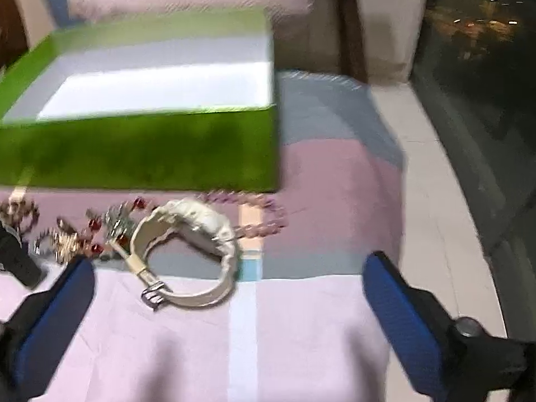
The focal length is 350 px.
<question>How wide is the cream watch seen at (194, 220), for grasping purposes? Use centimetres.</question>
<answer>Approximately 6.0 cm</answer>
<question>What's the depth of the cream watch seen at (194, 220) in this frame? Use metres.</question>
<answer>Approximately 0.191 m</answer>
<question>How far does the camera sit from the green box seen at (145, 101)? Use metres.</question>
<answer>Approximately 0.353 m</answer>
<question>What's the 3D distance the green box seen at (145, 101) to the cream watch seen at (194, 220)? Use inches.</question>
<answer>Approximately 7.9 in</answer>
